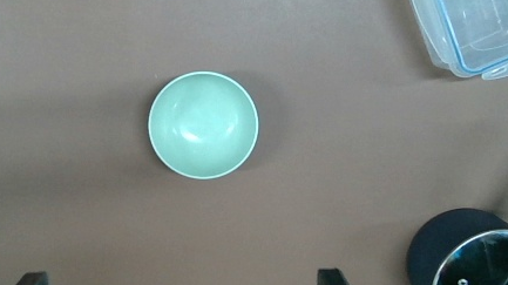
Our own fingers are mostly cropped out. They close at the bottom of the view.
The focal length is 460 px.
camera depth of the green bowl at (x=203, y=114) (cm) = 60.4
